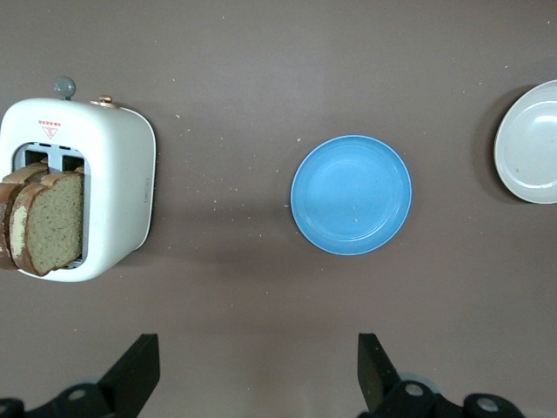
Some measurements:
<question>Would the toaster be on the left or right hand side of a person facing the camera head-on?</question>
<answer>Right.</answer>
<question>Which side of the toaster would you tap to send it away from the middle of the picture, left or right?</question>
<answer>Right.</answer>
